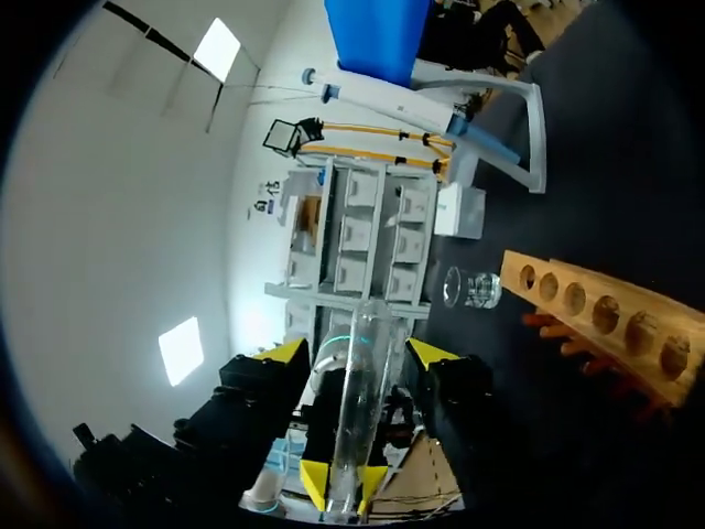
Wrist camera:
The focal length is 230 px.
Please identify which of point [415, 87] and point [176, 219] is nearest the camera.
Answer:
Point [415, 87]
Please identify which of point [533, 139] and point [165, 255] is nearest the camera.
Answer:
Point [533, 139]
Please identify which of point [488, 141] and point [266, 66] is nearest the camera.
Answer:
Point [488, 141]
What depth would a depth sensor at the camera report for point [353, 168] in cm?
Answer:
217 cm
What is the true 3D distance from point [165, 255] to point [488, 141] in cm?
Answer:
224 cm
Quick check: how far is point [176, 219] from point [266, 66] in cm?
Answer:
226 cm
